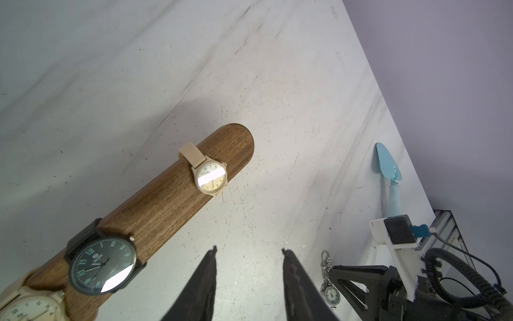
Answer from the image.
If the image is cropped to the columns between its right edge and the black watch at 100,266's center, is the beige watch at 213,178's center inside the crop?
yes

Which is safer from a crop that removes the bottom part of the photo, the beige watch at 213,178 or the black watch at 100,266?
the beige watch

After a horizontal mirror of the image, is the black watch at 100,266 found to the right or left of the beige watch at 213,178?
right

